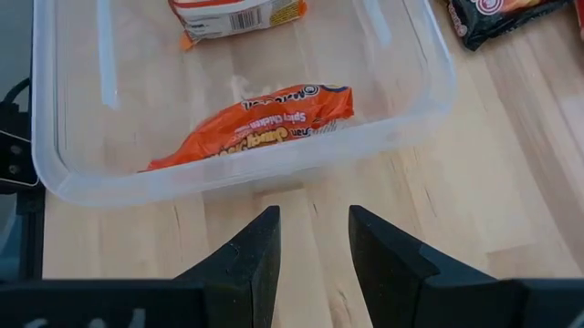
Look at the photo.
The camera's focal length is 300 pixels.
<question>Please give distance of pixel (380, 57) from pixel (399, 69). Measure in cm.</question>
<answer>Around 2.2 cm.</answer>
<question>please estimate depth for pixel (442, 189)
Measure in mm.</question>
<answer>Around 264 mm.</answer>
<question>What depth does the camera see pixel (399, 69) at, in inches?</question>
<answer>Around 11.7 in.</answer>
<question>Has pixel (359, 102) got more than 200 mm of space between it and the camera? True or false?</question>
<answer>True.</answer>
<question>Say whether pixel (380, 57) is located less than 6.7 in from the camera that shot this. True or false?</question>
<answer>False.</answer>
